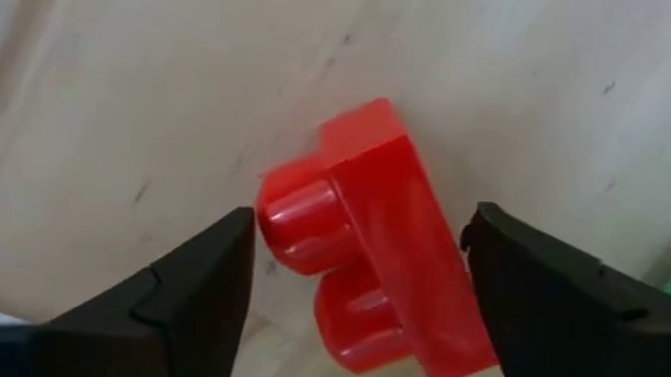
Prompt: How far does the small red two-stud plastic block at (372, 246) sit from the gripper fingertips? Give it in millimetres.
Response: 12

